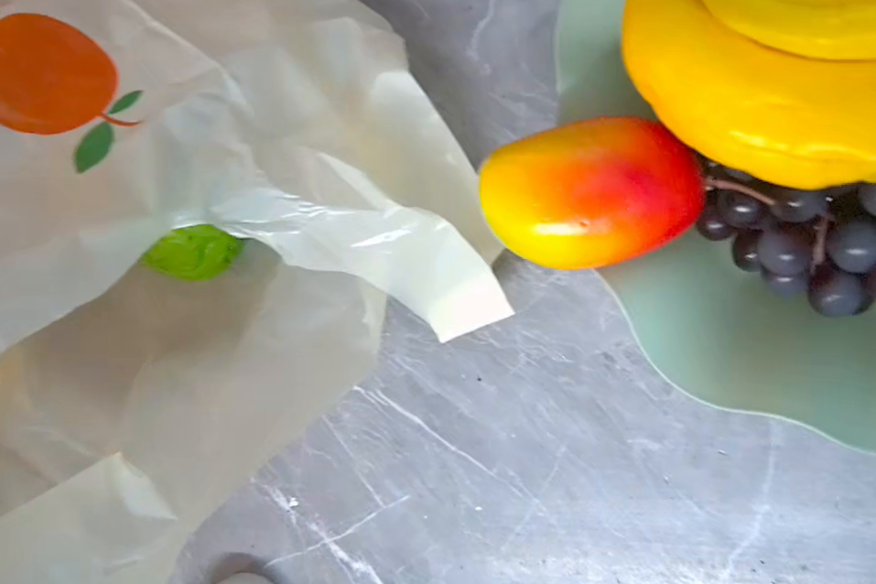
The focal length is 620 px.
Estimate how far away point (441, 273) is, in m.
0.287
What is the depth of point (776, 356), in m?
0.234
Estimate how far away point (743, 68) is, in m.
0.179
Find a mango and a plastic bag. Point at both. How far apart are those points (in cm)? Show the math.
Mango: at (588, 189), depth ≈ 21.1 cm
Plastic bag: at (240, 116), depth ≈ 27.6 cm
Gap in the image plane ≈ 15.2 cm
Depth gap = 27.6 − 21.1 = 6.5 cm
Straight-line distance = √(gap in the image plane² + depth gap²) = √(15.2² + 6.5²) = 16.5 cm
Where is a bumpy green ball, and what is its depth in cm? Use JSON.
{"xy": [191, 254], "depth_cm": 37.5}
